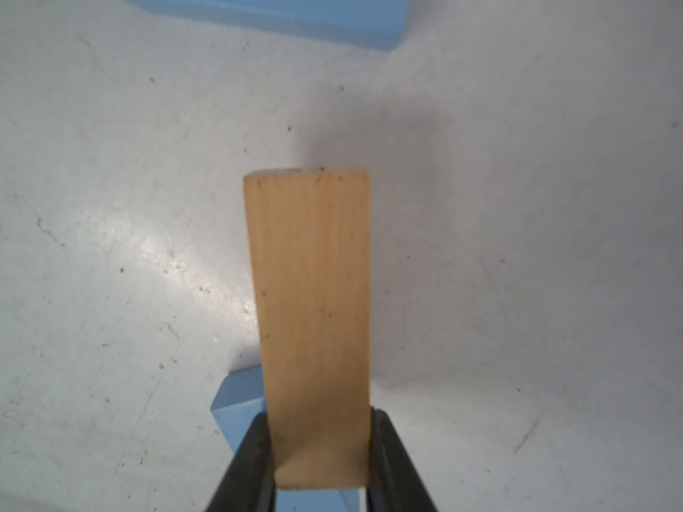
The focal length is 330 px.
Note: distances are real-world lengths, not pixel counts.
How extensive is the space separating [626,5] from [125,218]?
0.133 m

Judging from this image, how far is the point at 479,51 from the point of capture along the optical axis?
7.5 cm

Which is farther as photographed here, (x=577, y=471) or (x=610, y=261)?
(x=577, y=471)

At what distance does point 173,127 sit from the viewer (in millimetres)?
84

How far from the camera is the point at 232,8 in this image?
0.207 feet

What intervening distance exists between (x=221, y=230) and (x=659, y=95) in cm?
11.1

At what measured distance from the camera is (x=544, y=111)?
0.079 meters

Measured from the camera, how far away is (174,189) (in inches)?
3.51

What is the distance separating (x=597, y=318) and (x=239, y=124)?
0.110 metres

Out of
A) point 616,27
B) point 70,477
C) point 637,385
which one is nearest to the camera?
point 616,27

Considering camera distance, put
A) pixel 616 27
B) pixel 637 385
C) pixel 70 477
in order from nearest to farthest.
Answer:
pixel 616 27, pixel 637 385, pixel 70 477

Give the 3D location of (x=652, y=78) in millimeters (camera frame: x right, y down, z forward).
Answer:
(69, -37, 76)

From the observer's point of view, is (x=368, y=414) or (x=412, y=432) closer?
(x=368, y=414)

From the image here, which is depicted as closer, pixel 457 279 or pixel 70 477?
pixel 457 279

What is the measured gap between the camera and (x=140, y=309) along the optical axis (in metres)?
0.103

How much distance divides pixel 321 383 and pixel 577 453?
0.095 meters

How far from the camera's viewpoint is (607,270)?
9.1 centimetres

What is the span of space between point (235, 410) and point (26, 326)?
0.263 ft

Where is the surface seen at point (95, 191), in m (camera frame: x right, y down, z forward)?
(-0.072, -0.018, 0.090)

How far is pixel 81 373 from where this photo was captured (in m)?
0.113

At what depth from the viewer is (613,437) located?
110mm

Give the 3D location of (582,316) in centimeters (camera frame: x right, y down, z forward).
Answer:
(6.7, 1.6, 9.6)

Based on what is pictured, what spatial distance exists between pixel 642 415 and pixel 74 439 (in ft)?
0.651
